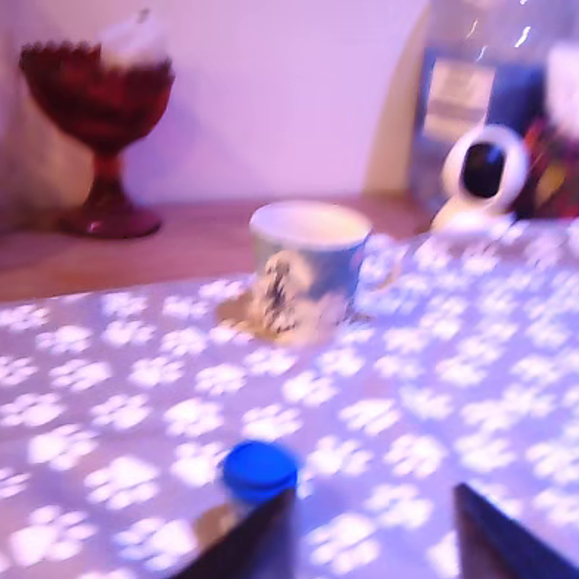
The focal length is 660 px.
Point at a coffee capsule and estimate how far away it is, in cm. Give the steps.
Position in the image: (261, 469)
Opposite edges: (225, 486), (291, 454)
Apparent size = √((291 - 225)² + (486 - 454)²) = 73 px
Actual size ≈ 3.3 cm
Distance = focal length × actual size / apparent size = 660 × 3.3 / 73 = 29.8 cm
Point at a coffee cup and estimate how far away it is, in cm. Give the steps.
Position in the image: (308, 265)
Opposite edges: (256, 262), (355, 286)
Apparent size = √((355 - 256)² + (286 - 262)²) = 102 px
Actual size ≈ 7.0 cm
Distance = focal length × actual size / apparent size = 660 × 7.0 / 102 = 45.3 cm
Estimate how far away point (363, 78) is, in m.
0.745
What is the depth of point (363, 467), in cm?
36.2
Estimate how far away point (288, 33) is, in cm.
68.3
